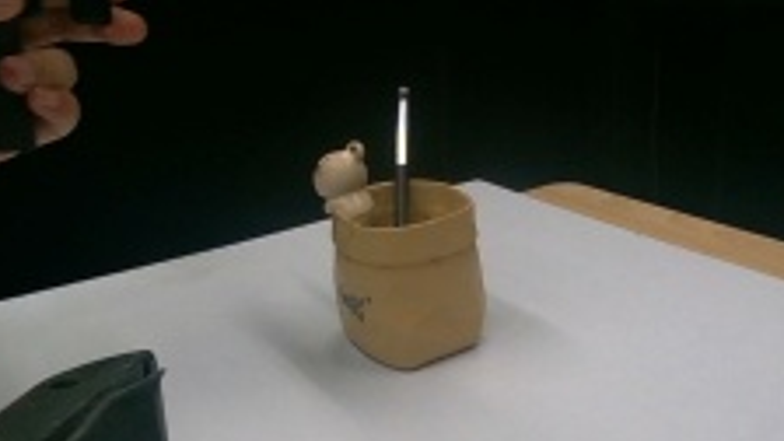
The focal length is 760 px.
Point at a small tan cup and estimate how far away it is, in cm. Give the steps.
Pixel: (407, 267)
Opposite edges: (336, 283), (479, 266)
Apparent size = sqrt((479 - 336)**2 + (283 - 266)**2) = 144 px
Real size ~ 7.2 cm
Depth = focal length * real size / apparent size = 760 * 7.2 / 144 = 38.0 cm
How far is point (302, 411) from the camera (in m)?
0.359
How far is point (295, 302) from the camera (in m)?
0.473
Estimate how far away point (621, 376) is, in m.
0.370
